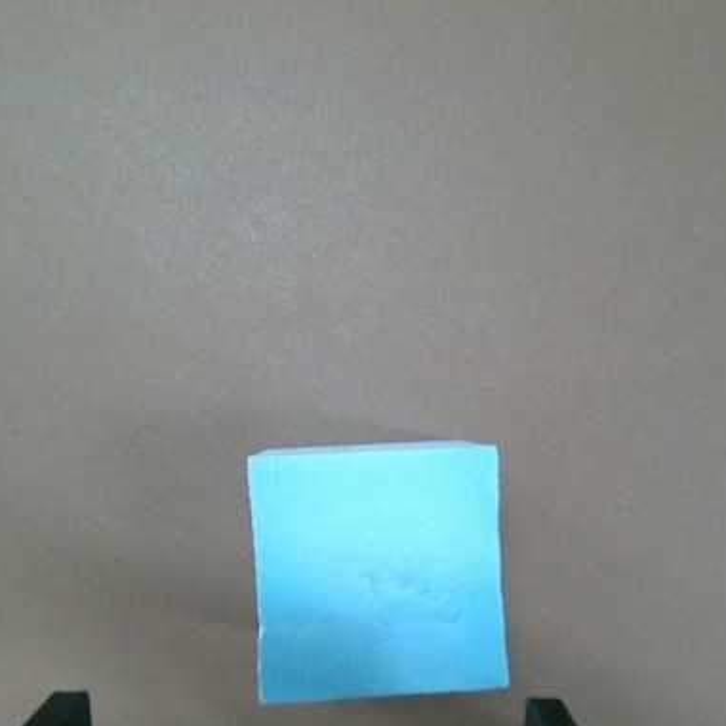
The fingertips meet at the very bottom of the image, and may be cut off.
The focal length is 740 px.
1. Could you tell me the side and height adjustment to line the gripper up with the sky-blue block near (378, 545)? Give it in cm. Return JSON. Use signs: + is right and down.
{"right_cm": 1.5, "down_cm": -3.2}
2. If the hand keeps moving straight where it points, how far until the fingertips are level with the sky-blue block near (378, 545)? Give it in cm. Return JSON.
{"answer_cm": 2.3}
